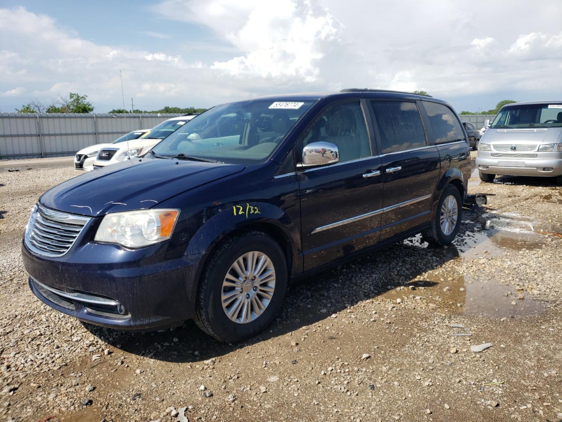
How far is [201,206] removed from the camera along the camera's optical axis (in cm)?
310

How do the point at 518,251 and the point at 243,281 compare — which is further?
the point at 518,251

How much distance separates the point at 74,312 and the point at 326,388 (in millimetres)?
1773

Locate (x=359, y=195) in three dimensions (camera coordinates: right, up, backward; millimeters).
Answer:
(742, 143, -4250)

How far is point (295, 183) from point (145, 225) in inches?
50.5

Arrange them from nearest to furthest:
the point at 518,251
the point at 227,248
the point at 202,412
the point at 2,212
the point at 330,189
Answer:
the point at 202,412, the point at 227,248, the point at 330,189, the point at 518,251, the point at 2,212

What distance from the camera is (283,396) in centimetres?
281

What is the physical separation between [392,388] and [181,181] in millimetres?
2018

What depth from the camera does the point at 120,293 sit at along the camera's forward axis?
114 inches

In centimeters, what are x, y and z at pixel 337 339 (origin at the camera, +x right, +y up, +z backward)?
(44, -100, -351)

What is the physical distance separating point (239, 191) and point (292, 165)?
2.02 feet

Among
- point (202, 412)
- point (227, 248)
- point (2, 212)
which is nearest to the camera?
point (202, 412)

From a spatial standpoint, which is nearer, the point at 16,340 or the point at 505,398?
the point at 505,398

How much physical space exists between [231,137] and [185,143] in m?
0.49

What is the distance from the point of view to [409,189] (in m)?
4.93

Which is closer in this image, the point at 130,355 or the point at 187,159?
the point at 130,355

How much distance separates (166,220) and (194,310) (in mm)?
669

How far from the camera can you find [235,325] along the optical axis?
11.0 feet

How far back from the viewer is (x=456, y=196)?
5965 mm

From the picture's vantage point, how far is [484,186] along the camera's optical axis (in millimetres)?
10680

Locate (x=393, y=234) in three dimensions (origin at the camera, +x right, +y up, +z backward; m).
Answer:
(1.22, -0.26, -4.89)

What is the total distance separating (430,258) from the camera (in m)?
5.50

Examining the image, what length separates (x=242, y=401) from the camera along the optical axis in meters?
2.77
